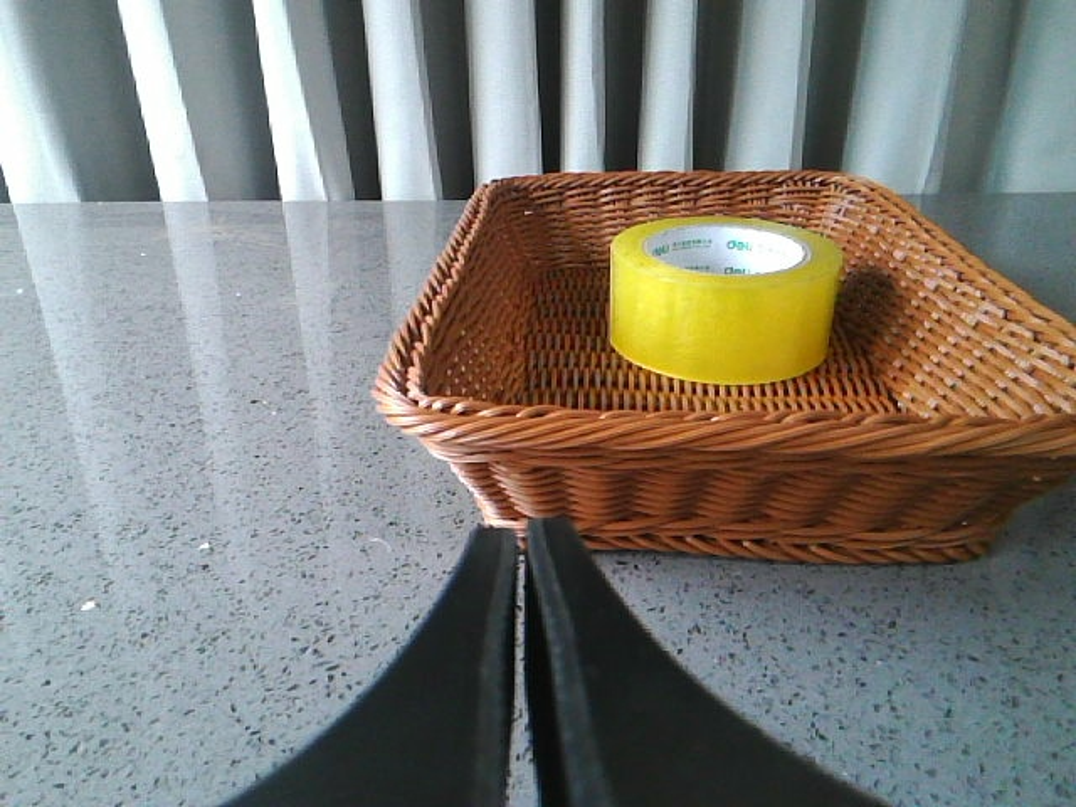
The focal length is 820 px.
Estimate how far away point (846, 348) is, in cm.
42.9
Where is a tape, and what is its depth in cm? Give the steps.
Location: (718, 298)
Edge pixels: (611, 298), (833, 303)
Size in pixels = √((833 - 611)² + (303 - 298)²) = 222 px
Real size ≈ 10.7 cm
Distance from the camera = focal length · real size / size in pixels = 820 · 10.7 / 222 = 39.5 cm
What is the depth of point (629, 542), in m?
0.29
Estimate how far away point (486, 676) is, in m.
0.07
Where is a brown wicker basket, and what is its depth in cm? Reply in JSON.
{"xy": [898, 453], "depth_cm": 23.8}
